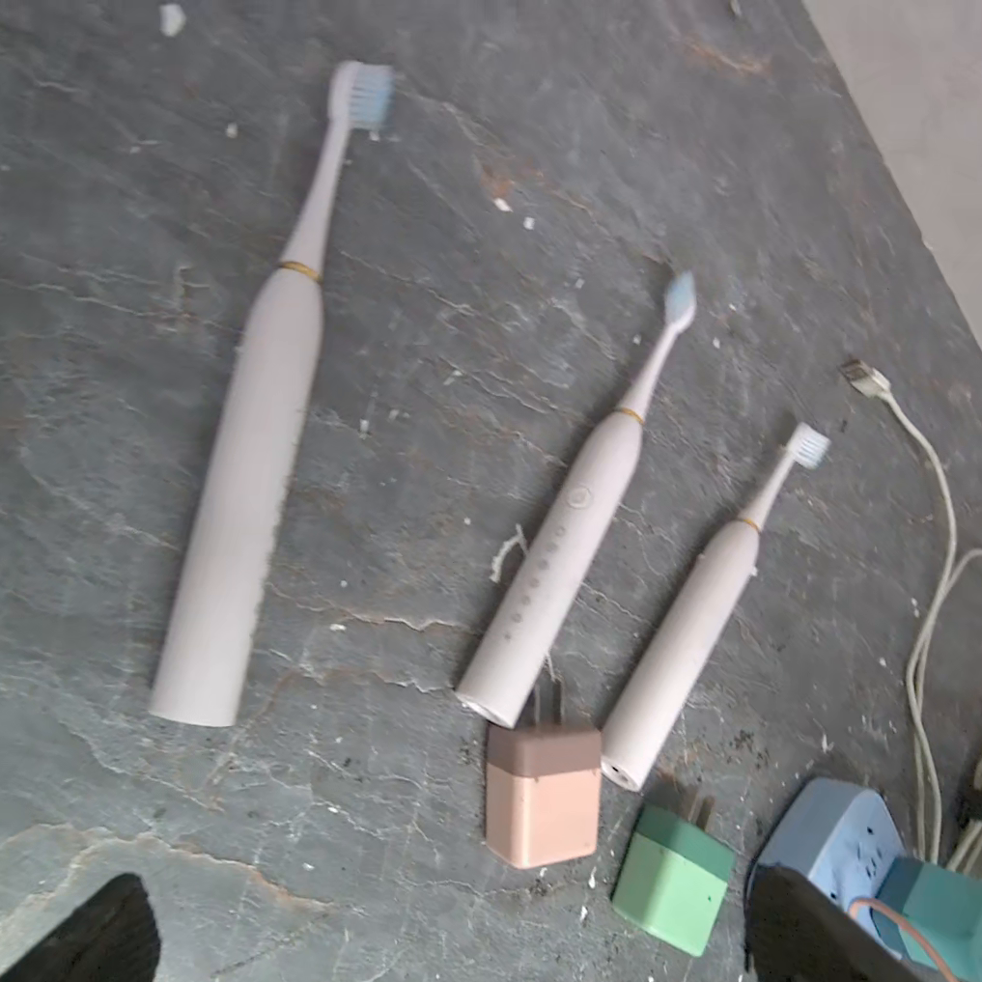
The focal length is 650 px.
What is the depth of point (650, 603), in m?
0.308
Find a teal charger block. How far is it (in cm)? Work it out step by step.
Pixel: (673, 875)
Endpoints: (623, 862), (723, 898)
Apparent span = √((723 - 623)² + (898 - 862)²) = 106 px
True span ≈ 4.5 cm
Distance = focal length · true span / apparent span = 650 · 4.5 / 106 = 27.6 cm
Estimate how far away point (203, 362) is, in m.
0.212
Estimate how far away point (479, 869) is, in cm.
25.6
